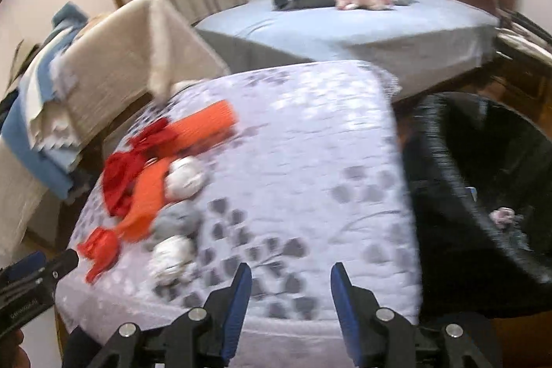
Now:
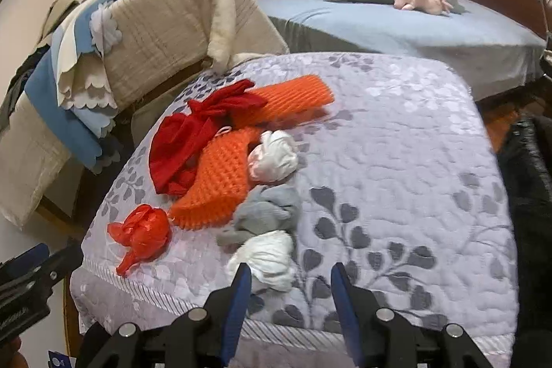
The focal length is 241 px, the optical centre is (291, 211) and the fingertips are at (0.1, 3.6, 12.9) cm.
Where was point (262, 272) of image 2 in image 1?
[162, 267]
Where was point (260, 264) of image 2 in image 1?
[161, 262]
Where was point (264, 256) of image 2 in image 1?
[163, 256]
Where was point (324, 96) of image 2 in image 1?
[228, 118]
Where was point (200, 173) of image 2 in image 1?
[134, 198]
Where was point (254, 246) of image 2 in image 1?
[158, 249]
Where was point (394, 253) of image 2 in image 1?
[271, 246]
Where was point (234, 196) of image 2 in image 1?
[151, 214]
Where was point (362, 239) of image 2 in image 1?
[246, 236]
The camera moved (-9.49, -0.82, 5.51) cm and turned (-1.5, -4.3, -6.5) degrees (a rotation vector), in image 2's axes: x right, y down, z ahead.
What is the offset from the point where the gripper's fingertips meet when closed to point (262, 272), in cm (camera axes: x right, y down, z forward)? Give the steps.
In image 1: (162, 267)
Lens distortion: too large to triangulate
Depth ~ 16.9 cm
Right of the camera = (x - centre x) * depth / focal length = (262 - 291) * 16.9 / 241 = -2.0 cm
Down from the camera = (y - centre y) * depth / focal length = (272 - 211) * 16.9 / 241 = 4.3 cm
From the fingertips = (right, down, depth) - fingertips = (-2.0, 4.3, 16.9) - (0.1, 3.6, 12.9) = (-2.1, 0.7, 4.0) cm
Between the fingers? no
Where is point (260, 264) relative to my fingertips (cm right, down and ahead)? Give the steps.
In image 1: (161, 262)
Lens distortion: too large to triangulate
Depth ~ 16.9 cm
Right of the camera = (x - centre x) * depth / focal length = (260 - 291) * 16.9 / 241 = -2.2 cm
Down from the camera = (y - centre y) * depth / focal length = (264 - 211) * 16.9 / 241 = 3.7 cm
From the fingertips = (right, down, depth) - fingertips = (-2.2, 3.7, 16.9) - (0.1, 3.6, 12.9) = (-2.3, 0.1, 4.0) cm
Between the fingers? no
